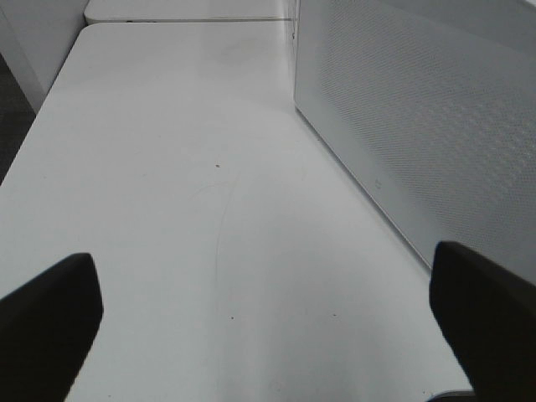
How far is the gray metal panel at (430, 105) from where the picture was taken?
Around 31.4 cm
